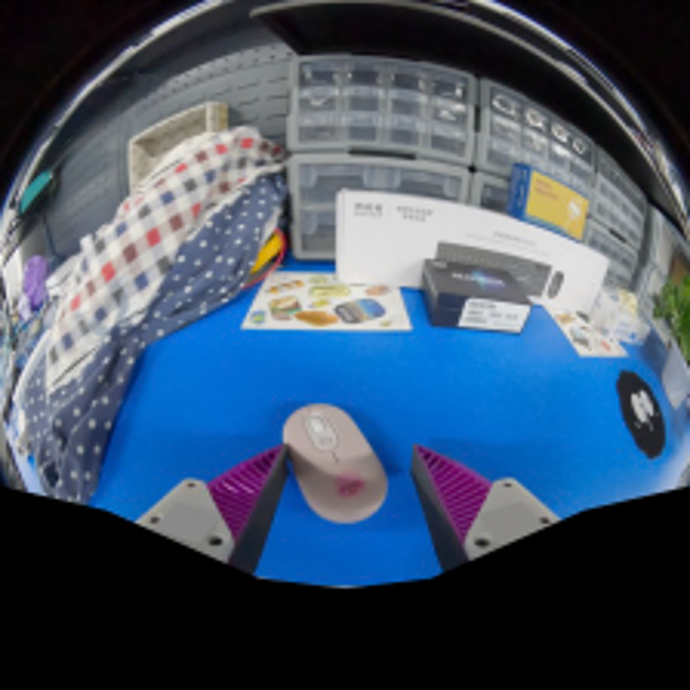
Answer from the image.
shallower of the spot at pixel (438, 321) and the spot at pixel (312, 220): The spot at pixel (438, 321)
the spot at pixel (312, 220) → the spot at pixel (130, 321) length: 12.3 inches
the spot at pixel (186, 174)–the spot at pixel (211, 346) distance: 9.5 inches
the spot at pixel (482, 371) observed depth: 10.9 inches
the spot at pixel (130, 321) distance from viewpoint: 10.0 inches
